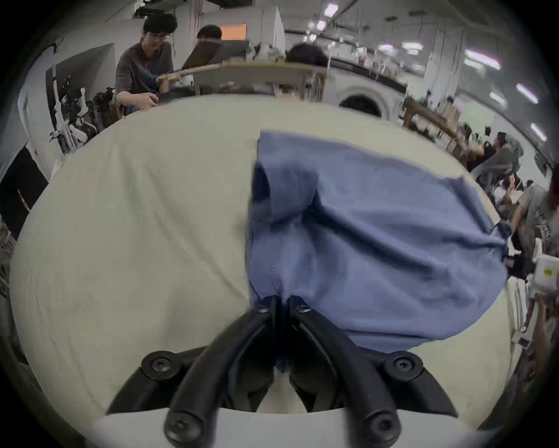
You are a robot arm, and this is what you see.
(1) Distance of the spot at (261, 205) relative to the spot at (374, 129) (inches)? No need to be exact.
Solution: 22 inches.
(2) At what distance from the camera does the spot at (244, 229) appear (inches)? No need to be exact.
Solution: 6 inches.
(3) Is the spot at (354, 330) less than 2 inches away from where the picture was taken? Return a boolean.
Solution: False
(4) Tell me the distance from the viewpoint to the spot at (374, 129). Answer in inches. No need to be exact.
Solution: 18 inches.
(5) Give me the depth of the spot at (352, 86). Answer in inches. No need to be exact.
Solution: 29 inches.
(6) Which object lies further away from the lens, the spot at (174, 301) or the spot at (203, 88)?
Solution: The spot at (203, 88).
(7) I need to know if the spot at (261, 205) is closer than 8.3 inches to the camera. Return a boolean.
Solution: True
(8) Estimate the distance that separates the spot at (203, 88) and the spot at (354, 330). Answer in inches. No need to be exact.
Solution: 58 inches.
